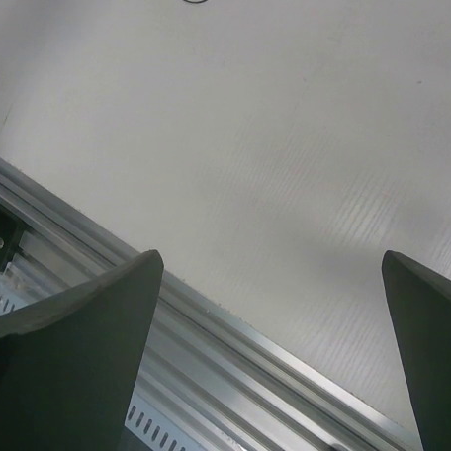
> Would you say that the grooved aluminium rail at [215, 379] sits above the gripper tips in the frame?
no
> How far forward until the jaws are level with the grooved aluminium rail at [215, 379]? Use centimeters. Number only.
3.4
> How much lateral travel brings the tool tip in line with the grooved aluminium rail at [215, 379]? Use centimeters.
left 5.3
